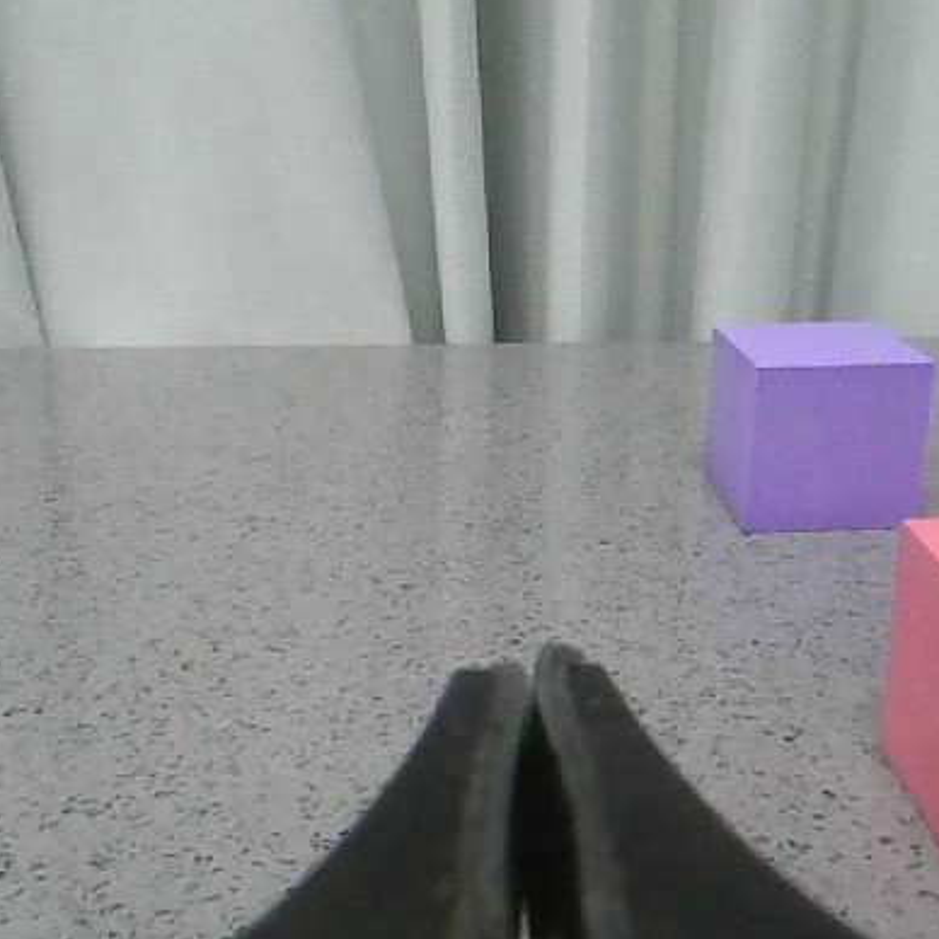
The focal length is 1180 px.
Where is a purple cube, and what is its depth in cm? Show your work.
Position in the image: (821, 402)
Opposite edges: (710, 427), (928, 427)
Size in the image = 928 − 710 = 218 px
True size ≈ 7.8 cm
Distance = focal length × true size / size in the image = 1180 × 7.8 / 218 = 42.2 cm
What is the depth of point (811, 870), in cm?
24.7
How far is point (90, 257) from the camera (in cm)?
64.1
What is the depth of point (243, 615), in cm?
35.4
